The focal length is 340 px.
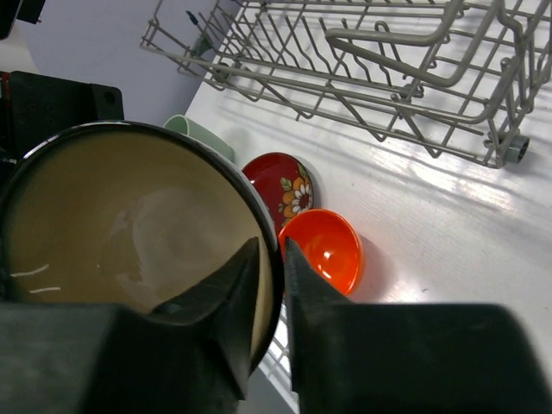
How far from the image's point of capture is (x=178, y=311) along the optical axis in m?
0.07

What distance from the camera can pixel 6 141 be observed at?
0.643ft

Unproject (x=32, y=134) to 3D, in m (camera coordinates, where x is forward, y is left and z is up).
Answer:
(0.197, 0.148, 0.041)

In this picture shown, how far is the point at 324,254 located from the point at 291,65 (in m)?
0.31

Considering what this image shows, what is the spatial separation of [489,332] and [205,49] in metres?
0.63

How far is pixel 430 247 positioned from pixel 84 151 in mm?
331

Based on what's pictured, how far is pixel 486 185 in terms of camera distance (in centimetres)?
33.8

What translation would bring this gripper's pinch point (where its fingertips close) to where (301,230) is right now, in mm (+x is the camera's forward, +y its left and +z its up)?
(254, -28, -12)

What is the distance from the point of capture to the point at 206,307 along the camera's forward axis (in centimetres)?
7.5

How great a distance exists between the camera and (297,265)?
4.26 inches

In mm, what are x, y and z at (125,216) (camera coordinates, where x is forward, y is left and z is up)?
(161, 75, -5)

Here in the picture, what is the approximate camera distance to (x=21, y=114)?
193 mm

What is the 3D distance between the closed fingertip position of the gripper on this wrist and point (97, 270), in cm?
8.8

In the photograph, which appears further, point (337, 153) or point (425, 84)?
point (337, 153)

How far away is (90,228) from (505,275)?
34.1 centimetres

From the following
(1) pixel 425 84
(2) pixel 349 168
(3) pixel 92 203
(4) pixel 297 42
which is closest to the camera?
(3) pixel 92 203

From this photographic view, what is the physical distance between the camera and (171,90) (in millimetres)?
682

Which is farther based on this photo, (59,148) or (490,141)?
(490,141)

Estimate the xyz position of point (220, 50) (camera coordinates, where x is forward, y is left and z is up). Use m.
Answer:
(0.595, 0.110, 0.273)

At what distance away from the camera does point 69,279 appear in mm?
160

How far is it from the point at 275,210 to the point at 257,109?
0.19m

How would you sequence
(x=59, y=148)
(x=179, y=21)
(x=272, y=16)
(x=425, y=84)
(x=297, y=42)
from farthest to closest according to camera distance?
(x=179, y=21), (x=272, y=16), (x=297, y=42), (x=425, y=84), (x=59, y=148)

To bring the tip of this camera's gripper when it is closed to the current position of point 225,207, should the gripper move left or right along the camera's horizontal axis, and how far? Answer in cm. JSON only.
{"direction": "left", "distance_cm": 1.9}

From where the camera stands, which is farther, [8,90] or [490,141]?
[490,141]

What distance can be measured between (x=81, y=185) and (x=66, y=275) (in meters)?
0.04

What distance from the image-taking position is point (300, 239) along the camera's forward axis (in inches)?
16.07

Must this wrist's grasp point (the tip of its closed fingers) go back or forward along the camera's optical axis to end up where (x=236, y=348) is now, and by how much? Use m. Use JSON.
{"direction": "back", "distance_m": 0.065}
